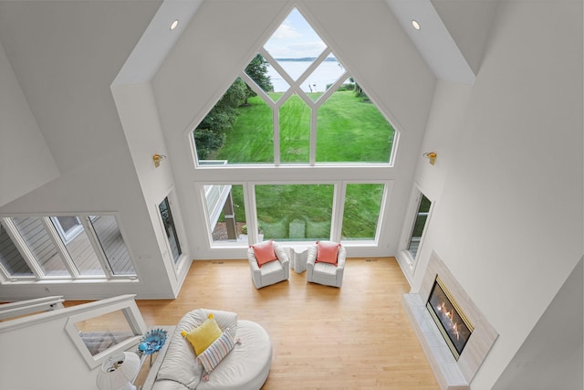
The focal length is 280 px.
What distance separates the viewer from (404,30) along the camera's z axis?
15.3 feet

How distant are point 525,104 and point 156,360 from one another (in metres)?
5.89

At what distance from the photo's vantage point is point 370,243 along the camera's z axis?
696cm

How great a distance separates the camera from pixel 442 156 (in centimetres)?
491

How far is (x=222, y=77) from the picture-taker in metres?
5.02

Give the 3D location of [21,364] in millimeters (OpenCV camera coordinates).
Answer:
(-2648, 1661, 2729)

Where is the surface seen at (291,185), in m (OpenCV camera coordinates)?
(-0.01, -0.20, 6.21)

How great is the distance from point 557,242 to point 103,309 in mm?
5403

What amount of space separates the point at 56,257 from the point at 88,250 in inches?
26.4

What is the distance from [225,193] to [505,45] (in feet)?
17.7

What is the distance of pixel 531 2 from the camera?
307 centimetres

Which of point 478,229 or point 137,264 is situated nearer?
point 478,229

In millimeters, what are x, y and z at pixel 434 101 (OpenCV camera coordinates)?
(2623, -1710, 5121)

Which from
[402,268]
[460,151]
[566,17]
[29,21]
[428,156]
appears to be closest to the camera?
[566,17]

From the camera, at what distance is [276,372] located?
4.50 metres

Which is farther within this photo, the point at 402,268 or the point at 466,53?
the point at 402,268

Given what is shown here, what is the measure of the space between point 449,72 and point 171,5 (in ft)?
13.7

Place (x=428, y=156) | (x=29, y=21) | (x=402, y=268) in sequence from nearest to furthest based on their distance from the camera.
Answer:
(x=29, y=21)
(x=428, y=156)
(x=402, y=268)

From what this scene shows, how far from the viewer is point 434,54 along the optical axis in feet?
14.5

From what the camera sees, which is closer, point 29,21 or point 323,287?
point 29,21

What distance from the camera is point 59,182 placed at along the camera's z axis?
4543mm

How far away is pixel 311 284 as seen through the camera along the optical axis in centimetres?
617

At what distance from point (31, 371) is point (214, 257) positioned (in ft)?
13.8
